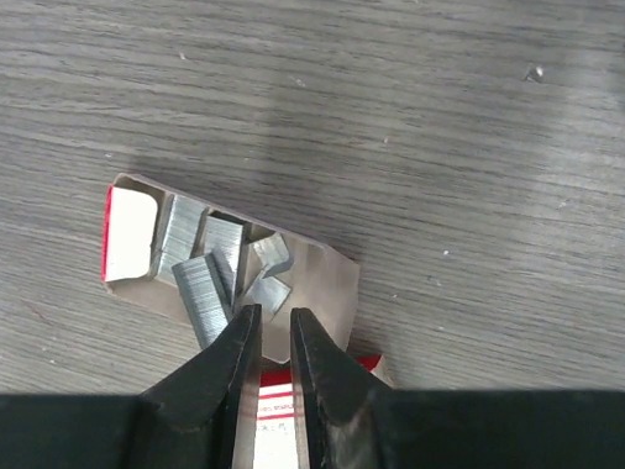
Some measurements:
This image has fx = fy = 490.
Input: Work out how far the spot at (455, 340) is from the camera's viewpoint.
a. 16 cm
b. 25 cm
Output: a
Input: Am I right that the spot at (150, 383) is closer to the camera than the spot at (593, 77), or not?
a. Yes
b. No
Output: b
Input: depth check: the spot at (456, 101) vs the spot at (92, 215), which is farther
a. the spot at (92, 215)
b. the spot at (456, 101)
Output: a
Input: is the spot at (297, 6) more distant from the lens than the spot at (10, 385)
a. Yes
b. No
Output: b
